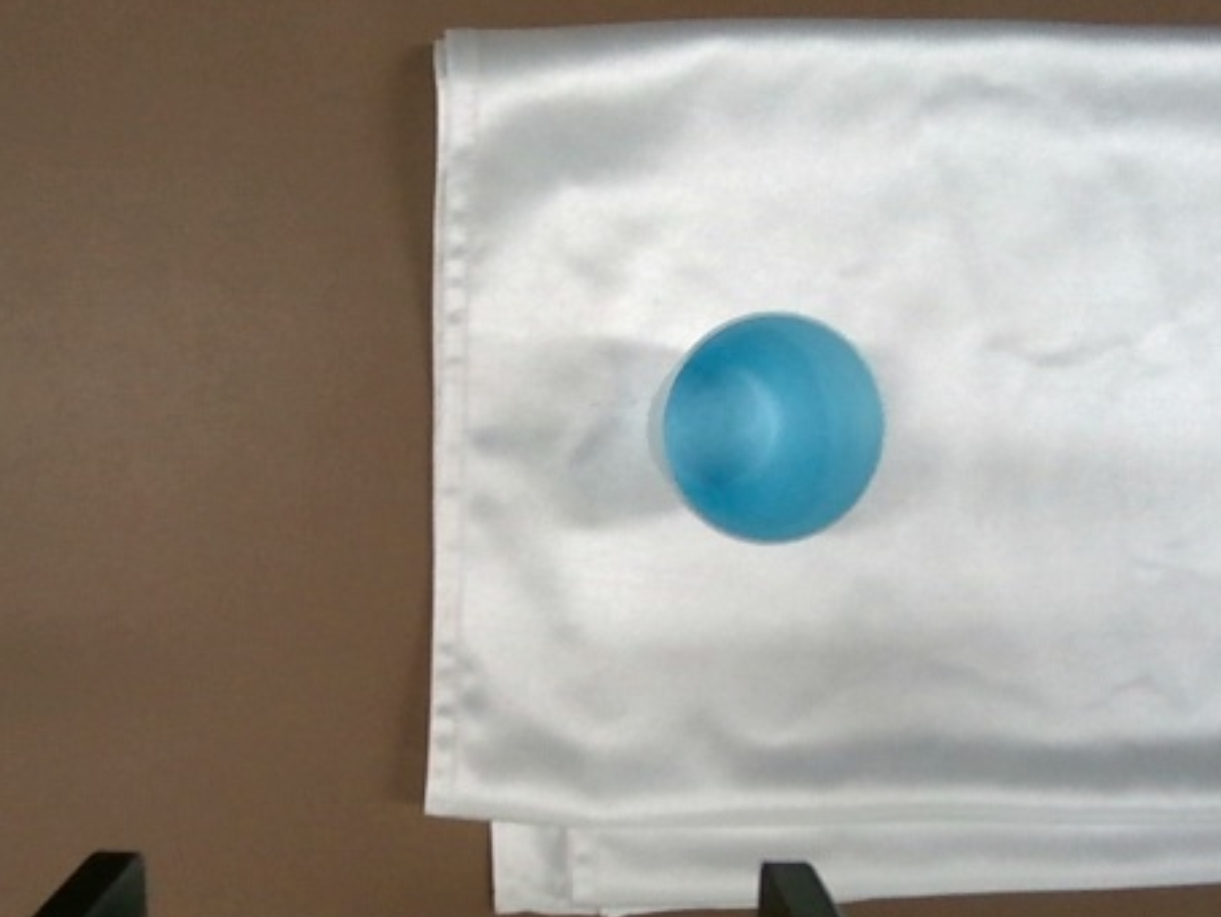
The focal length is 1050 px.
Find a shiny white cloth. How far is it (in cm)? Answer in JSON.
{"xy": [1069, 662], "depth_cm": 43.9}
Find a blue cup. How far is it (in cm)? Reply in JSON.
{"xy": [770, 407], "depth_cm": 42.4}
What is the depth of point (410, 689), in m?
0.431
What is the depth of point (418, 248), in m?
0.418
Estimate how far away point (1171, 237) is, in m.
0.428
